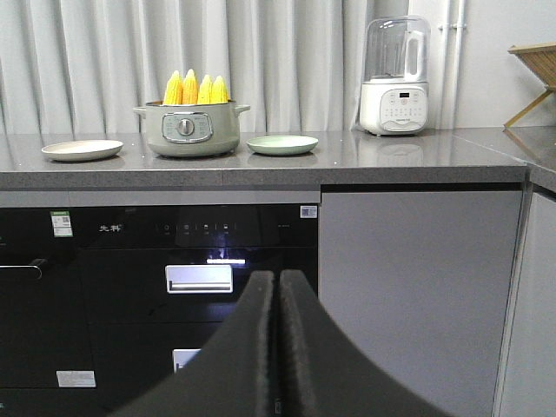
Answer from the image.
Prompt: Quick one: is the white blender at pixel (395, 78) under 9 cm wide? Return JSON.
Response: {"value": false}

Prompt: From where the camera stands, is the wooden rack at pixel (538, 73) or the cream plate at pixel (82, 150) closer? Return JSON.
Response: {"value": "cream plate"}

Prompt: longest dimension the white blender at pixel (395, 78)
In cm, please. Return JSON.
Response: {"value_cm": 37.9}

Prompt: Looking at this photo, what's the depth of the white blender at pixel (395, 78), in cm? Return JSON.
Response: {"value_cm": 137.8}

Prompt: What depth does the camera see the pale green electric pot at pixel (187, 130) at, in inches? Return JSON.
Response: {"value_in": 40.6}

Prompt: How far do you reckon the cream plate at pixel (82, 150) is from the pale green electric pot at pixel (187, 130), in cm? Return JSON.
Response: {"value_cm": 34.0}

